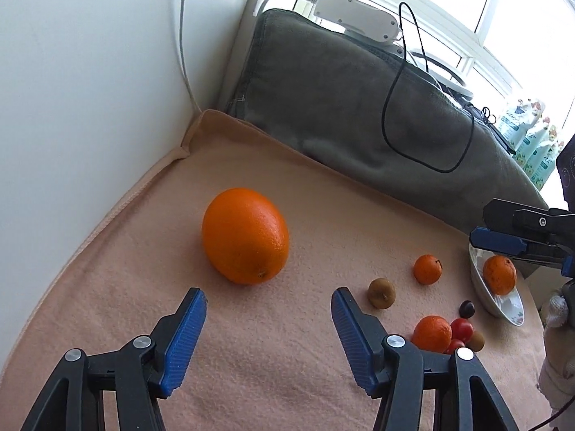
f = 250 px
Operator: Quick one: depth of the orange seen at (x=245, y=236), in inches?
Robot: 6.4 inches from the camera.
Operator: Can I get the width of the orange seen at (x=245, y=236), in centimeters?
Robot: Maybe 6.2 centimeters.
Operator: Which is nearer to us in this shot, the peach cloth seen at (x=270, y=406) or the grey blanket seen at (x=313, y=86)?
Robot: Pretty sure it's the peach cloth.
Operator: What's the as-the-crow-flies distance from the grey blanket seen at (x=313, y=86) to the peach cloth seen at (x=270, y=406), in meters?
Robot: My estimate is 0.344 meters.
